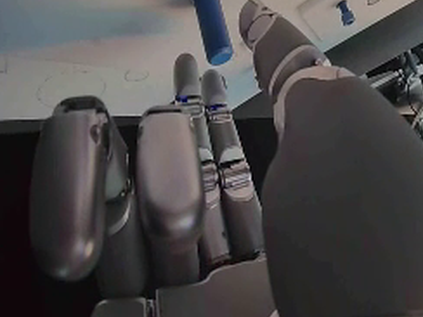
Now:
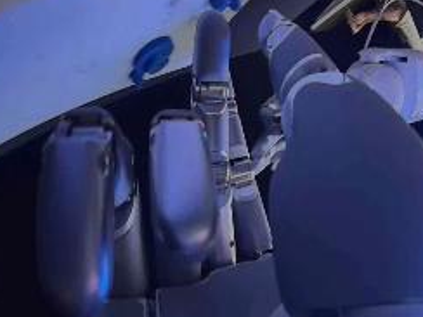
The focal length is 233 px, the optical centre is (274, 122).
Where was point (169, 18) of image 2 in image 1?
[231, 59]
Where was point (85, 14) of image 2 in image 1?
[158, 19]
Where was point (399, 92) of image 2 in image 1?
out of view
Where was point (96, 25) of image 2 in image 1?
[162, 36]
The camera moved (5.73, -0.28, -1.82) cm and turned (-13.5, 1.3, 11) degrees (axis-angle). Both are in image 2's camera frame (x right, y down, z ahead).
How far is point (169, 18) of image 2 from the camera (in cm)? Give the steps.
Match in image 1: (231, 59)
Lens distortion: too large to triangulate
Depth ≈ 25.2 cm
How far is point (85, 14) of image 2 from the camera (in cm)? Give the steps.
Match in image 1: (158, 19)
Lens distortion: too large to triangulate
Depth ≈ 14.8 cm
